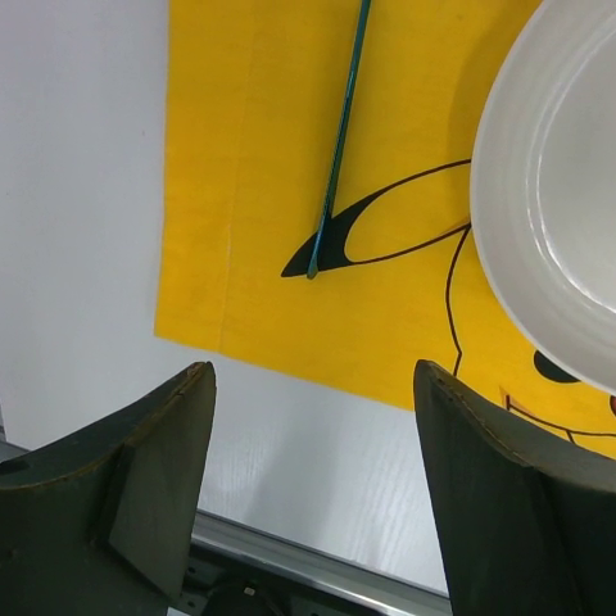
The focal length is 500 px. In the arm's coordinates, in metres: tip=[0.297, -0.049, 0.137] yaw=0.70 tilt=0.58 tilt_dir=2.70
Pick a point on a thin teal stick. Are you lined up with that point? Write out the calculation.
Thin teal stick: pixel (347, 99)
Where the gripper would land: (377, 268)
Gap right in the picture ≈ -0.015 m
Gap up in the picture ≈ 0.081 m
Picture right, in the arm's axes = (cos(yaw), sin(yaw)) = (cos(0.70), sin(0.70)) = (0.765, 0.644)
Picture up, in the arm's axes = (-sin(yaw), cos(yaw)) = (-0.644, 0.765)
Move = gap right * picture right + gap up * picture up = -0.015 * (0.765, 0.644) + 0.081 * (-0.644, 0.765) = (-0.064, 0.052) m
Target = tip + move = (0.297, -0.049) + (-0.064, 0.052) = (0.233, 0.003) m
Distance to move = sqrt((-0.064)^2 + 0.052^2) = 0.082 m
Lined up (within 0.02 m)? 0.082 >= 0.02, so no
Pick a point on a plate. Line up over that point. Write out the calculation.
Plate: pixel (592, 173)
Where the gripper would land: (377, 268)
Gap right in the picture ≈ 0.090 m
Gap up in the picture ≈ 0.050 m
Picture right, in the arm's axes = (cos(yaw), sin(yaw)) = (cos(0.70), sin(0.70)) = (0.765, 0.644)
Picture up, in the arm's axes = (-sin(yaw), cos(yaw)) = (-0.644, 0.765)
Move = gap right * picture right + gap up * picture up = 0.090 * (0.765, 0.644) + 0.050 * (-0.644, 0.765) = (0.037, 0.096) m
Target = tip + move = (0.297, -0.049) + (0.037, 0.096) = (0.334, 0.047) m
Distance to move = sqrt(0.037^2 + 0.096^2) = 0.103 m
Lined up to begin with (within 0.02 m)? 0.103 >= 0.02, so no
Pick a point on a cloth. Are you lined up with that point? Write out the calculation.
Cloth: pixel (398, 295)
Where the gripper would land: (377, 268)
Gap right in the picture ≈ 0.011 m
Gap up in the picture ≈ -0.013 m
Picture right, in the arm's axes = (cos(yaw), sin(yaw)) = (cos(0.70), sin(0.70)) = (0.765, 0.644)
Picture up, in the arm's axes = (-sin(yaw), cos(yaw)) = (-0.644, 0.765)
Move = gap right * picture right + gap up * picture up = 0.011 * (0.765, 0.644) + (-0.013) * (-0.644, 0.765) = (0.017, -0.003) m
Target = tip + move = (0.297, -0.049) + (0.017, -0.003) = (0.314, -0.052) m
Distance to move = sqrt(0.017^2 + (-0.003)^2) = 0.017 m
Lined up (within 0.02 m)? 0.017 < 0.02, so yes
